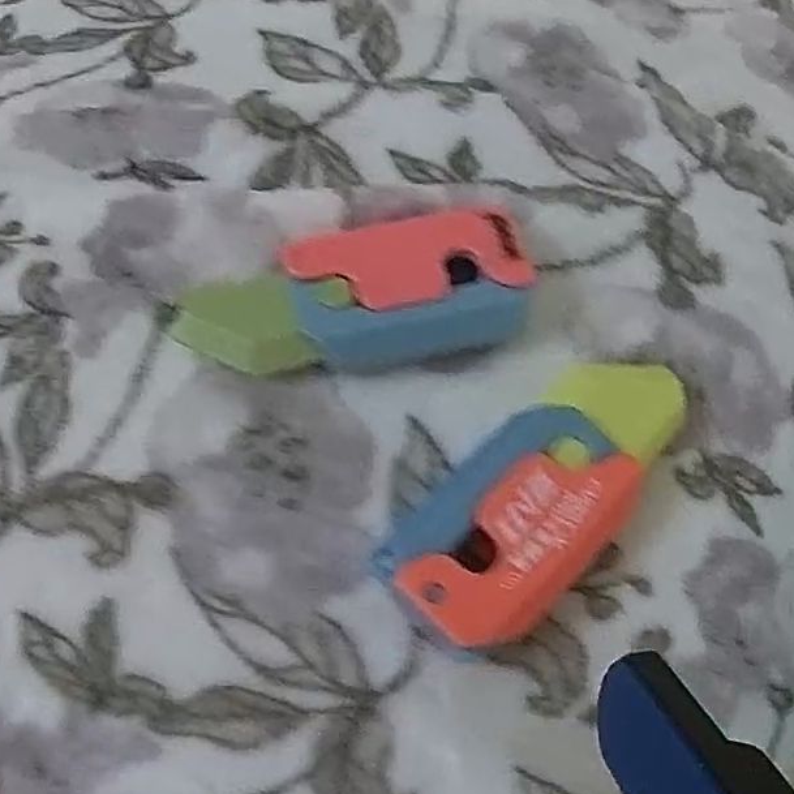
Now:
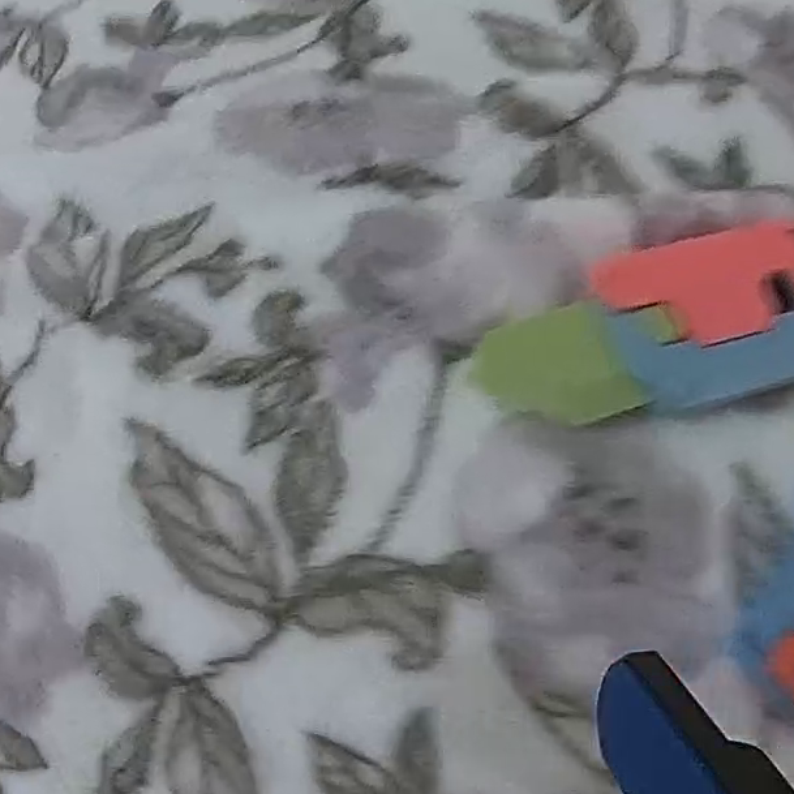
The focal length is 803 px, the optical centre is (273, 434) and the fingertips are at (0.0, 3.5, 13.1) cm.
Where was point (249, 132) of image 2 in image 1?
[43, 132]
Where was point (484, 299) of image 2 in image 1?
[204, 271]
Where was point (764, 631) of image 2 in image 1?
[395, 553]
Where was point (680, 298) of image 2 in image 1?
[355, 271]
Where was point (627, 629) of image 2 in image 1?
[287, 546]
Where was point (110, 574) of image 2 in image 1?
out of view
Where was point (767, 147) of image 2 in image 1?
[498, 147]
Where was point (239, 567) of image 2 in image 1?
out of view
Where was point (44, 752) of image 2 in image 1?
out of view
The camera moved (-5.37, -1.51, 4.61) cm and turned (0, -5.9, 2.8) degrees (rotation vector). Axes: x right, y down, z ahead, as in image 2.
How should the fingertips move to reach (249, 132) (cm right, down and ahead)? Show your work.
Same point in image 1: (43, 132)
Lens distortion: too large to triangulate
Depth by eye ~ 23.2 cm
Right of the camera ~ -0.7 cm
Down from the camera ~ -9.2 cm
From the fingertips = (right, down, depth) - fingertips = (-0.7, -9.2, 23.2) - (0.0, 3.5, 13.1) = (-0.7, -12.7, 10.1) cm
Between the fingers? no
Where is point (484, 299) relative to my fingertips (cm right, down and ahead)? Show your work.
Same point in image 1: (204, 271)
Lens distortion: small
With the camera's turn undone = (204, 271) rotated by (0, 5.9, -2.8) degrees = (279, 273)
Parallax in x = 279 - 484 = -205 px
Pixels from centre = 279 - 273 = 6 px
Depth = (focal length * move right - pixels from centre * move ahead) / parallax = (803 * (-5.37) - 6 * 4.61) / (-205) = (-4312.11 - 27.66) / (-205) = -4339.77 / (-205) = 21.2 cm
Right of the camera ~ 5.8 cm
Down from the camera ~ -3.7 cm
From the fingertips = (right, down, depth) - fingertips = (5.8, -3.7, 21.2) - (0.0, 3.5, 13.1) = (5.8, -7.2, 8.1) cm
Between the fingers? no
